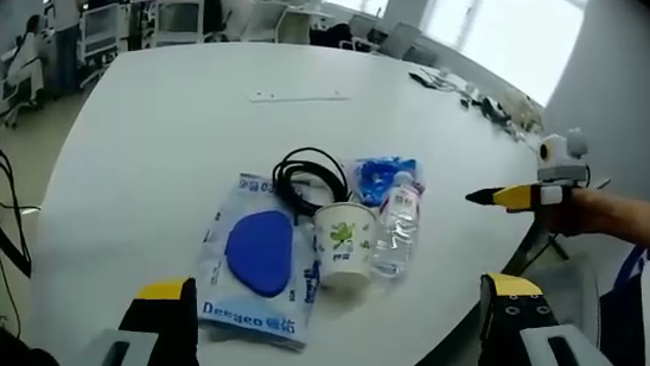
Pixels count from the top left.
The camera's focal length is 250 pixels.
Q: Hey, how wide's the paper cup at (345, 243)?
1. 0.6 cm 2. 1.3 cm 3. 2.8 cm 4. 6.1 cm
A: 4
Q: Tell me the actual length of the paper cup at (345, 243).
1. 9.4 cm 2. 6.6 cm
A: 1
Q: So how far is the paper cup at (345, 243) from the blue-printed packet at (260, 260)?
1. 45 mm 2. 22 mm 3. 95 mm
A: 3
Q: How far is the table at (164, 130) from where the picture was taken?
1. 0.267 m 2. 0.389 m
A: 2
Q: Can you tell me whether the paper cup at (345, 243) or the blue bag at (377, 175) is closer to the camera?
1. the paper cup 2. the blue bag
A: 1
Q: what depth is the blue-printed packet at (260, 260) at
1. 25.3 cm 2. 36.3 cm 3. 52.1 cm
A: 1
